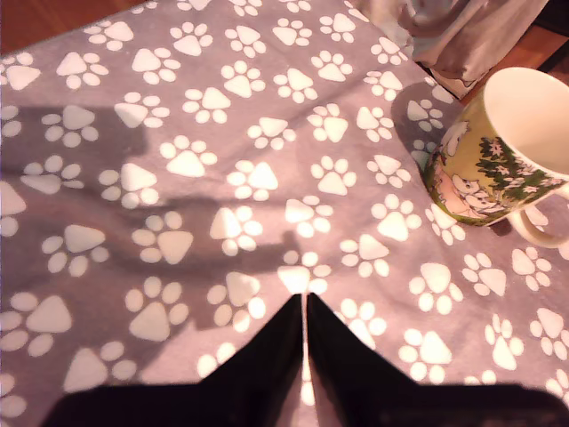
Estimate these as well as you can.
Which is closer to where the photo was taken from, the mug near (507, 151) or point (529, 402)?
point (529, 402)
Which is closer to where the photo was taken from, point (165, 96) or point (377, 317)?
point (377, 317)
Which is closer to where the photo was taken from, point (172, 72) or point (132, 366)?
point (132, 366)
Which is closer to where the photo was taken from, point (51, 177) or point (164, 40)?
point (51, 177)
